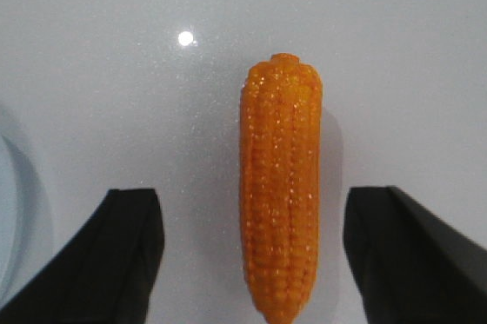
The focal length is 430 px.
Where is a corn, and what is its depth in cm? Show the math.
Pixel: (283, 89)
Opposite edges: (240, 187), (317, 189)
Apparent span = √((317 − 240)² + (189 − 187)²) = 77 px
Actual span ≈ 3.9 cm
Depth = focal length × actual span ÷ apparent span = 430 × 3.9 ÷ 77 = 21.8 cm
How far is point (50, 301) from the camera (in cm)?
7.4
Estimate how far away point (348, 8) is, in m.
0.279
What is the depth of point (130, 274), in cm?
8.4
